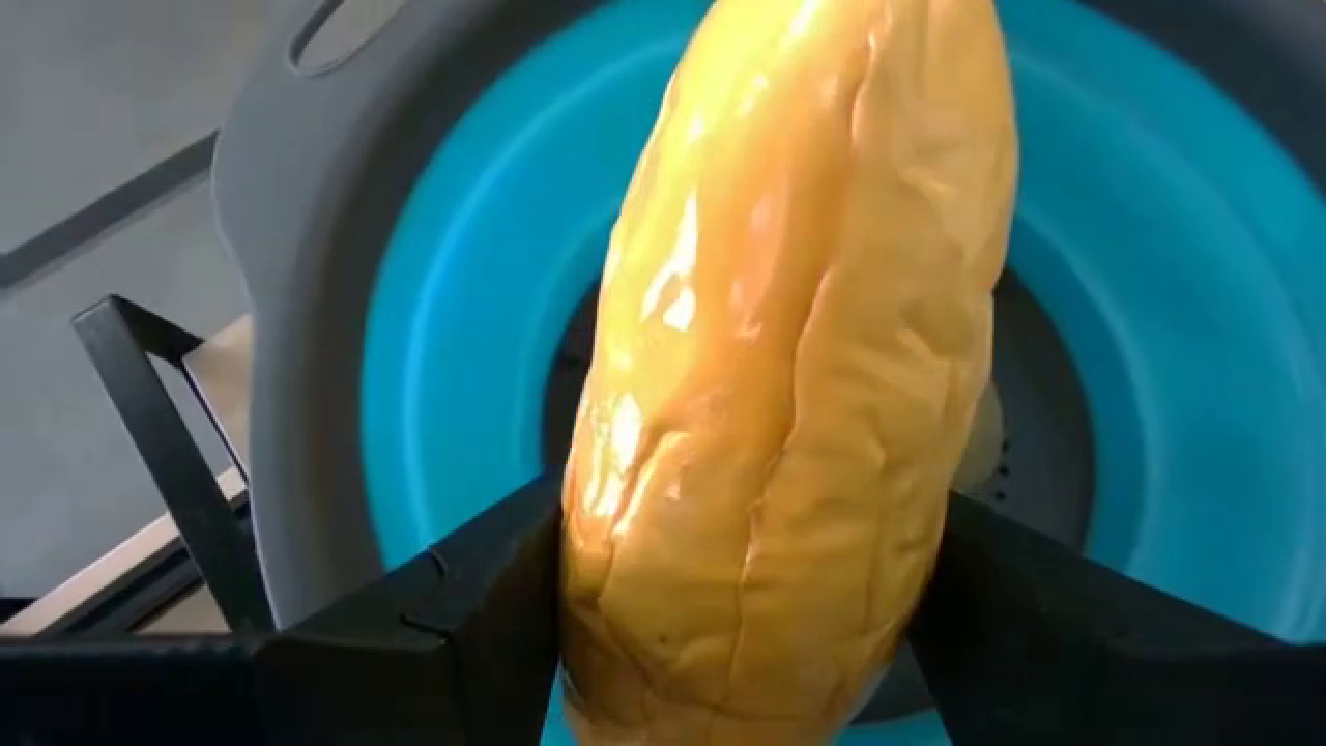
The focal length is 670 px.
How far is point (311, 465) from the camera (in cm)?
10.2
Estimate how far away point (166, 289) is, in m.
1.326
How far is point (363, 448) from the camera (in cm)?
11.1
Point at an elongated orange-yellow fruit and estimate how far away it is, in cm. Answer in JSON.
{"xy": [788, 355], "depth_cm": 6.4}
